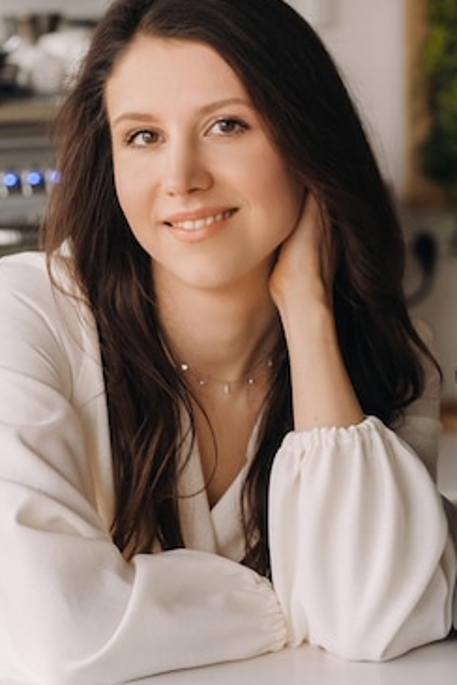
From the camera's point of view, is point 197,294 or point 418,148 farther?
point 418,148

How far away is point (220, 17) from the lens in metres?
1.86

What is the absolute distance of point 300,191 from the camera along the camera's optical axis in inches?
76.5

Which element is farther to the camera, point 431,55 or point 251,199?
point 431,55

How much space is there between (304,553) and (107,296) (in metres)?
0.33

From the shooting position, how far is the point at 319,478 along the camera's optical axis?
1852mm

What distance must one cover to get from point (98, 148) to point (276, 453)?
355 millimetres

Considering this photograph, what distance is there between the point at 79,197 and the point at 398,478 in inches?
17.0

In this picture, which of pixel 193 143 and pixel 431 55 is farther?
pixel 431 55

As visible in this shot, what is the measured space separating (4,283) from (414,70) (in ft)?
6.45

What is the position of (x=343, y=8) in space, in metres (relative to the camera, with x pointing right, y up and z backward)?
(0.22, 0.63, -3.73)

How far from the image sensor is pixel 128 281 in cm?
198

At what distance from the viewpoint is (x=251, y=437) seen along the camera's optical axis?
2.02m

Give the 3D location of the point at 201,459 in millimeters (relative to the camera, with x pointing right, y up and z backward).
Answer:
(-27, -117, -2007)

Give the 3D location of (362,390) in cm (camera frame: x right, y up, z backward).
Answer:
(14, -5, -203)

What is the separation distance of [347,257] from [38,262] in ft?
1.01

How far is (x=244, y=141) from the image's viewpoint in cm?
186

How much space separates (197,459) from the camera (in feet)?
6.48

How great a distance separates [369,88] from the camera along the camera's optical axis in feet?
12.4

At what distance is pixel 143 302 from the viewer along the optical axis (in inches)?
77.6

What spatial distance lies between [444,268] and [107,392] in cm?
202
